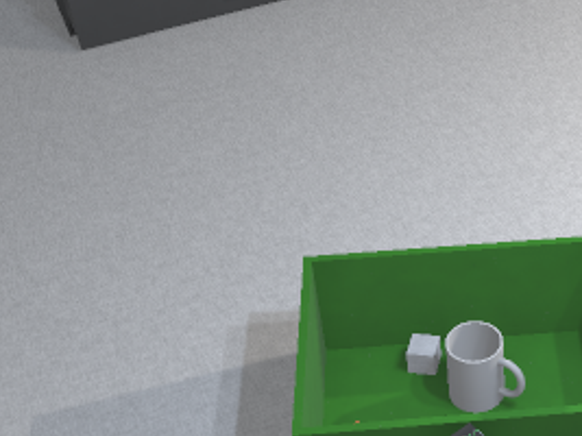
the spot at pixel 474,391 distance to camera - 5.1 ft
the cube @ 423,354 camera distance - 5.4 ft
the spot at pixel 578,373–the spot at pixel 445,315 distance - 0.7 ft
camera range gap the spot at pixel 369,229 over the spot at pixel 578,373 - 1.0 ft
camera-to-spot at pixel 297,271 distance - 6.1 ft
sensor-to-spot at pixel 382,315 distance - 5.5 ft
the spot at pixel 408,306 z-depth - 5.4 ft
